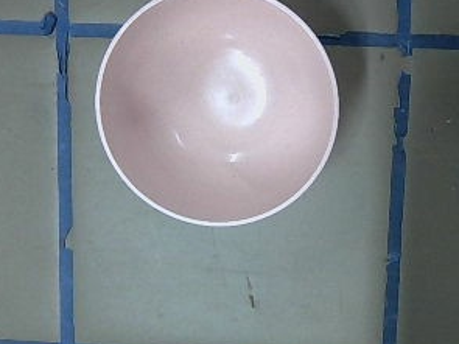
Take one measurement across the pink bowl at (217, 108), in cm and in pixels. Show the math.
Actual size ~ 14.9 cm
Opposite edges: (95, 105), (338, 105)
Size in the image = 338 - 95 = 243 px
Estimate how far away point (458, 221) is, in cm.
51.4
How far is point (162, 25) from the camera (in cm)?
46.3
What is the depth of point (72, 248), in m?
0.525
